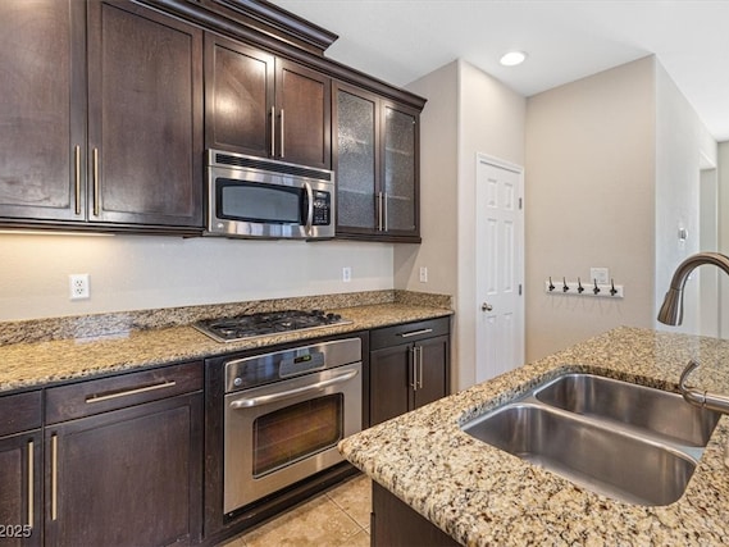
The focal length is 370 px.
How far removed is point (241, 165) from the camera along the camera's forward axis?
6.33 ft

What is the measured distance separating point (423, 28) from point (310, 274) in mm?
1710

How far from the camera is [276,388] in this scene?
1.77 meters

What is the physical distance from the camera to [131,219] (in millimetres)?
1682

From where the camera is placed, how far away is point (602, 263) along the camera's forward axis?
109 inches

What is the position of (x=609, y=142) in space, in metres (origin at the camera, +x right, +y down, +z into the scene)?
(1.80, -0.96, 2.73)

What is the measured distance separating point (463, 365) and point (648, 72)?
2409 mm

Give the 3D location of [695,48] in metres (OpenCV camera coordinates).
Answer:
(2.21, -1.51, 2.47)

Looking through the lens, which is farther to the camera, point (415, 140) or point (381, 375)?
point (415, 140)

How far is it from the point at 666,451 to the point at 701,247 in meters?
4.59

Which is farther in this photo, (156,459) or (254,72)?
(254,72)

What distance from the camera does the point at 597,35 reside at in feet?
7.66

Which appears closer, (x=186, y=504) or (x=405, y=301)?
(x=186, y=504)

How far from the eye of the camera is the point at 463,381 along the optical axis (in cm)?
268

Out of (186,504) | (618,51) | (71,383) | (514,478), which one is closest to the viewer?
(514,478)

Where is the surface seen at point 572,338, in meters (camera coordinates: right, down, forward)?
(1.66, 0.52, 2.97)

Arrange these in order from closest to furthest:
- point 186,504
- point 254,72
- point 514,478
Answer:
point 514,478 < point 186,504 < point 254,72

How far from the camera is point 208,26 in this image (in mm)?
1862

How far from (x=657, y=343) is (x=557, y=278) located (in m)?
1.51

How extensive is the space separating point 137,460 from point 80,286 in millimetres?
906

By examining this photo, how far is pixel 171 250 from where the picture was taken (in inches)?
82.1

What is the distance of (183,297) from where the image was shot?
6.97ft

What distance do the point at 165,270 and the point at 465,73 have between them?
237 cm
